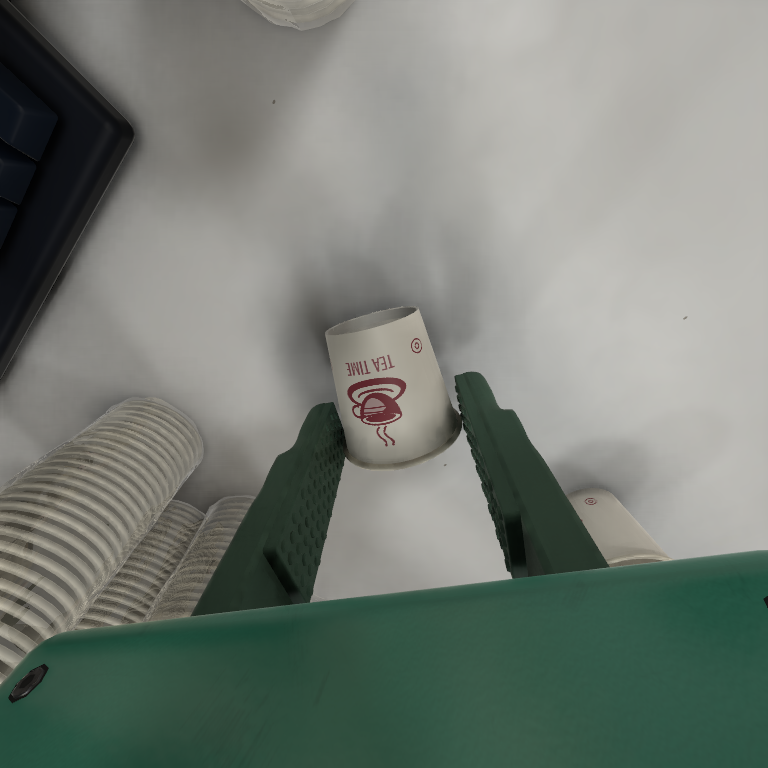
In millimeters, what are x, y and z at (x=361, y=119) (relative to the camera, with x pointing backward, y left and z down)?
(-112, 8, -90)

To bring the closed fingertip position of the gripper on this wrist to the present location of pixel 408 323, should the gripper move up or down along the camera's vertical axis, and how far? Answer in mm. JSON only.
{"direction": "up", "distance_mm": 27}

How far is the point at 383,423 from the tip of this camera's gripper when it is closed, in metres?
0.039

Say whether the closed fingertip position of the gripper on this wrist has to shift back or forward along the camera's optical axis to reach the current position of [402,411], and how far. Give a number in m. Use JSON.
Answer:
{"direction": "back", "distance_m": 0.039}

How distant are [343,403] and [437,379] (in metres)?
0.034

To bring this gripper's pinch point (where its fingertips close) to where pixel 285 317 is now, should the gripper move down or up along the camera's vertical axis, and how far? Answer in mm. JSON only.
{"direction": "up", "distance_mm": 37}

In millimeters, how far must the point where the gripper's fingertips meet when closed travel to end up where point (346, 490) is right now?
90

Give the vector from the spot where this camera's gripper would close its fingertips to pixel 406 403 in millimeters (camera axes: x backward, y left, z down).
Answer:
(39, -1, -1)

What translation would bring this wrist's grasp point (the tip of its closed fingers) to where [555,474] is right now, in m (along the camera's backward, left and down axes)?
(-0.044, -0.093, 0.045)

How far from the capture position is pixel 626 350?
14.9 cm

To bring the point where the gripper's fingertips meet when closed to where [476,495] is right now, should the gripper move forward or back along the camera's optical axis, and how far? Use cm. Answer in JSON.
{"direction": "forward", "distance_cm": 5.6}

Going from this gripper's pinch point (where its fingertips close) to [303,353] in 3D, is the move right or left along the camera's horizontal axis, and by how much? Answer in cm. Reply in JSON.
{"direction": "left", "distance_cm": 4.5}

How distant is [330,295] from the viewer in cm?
14.3

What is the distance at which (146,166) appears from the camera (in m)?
0.122

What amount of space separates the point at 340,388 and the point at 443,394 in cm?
3.7

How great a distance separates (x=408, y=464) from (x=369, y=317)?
2.43 inches

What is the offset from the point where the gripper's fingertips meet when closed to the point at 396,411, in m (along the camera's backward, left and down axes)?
(0.039, 0.002, 0.002)

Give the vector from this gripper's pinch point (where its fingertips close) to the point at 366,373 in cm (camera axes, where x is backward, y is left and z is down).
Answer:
(4.2, 1.2, -1.0)

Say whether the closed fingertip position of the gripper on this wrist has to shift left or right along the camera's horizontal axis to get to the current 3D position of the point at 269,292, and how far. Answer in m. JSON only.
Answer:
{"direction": "left", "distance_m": 0.057}

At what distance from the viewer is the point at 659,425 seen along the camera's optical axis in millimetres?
169
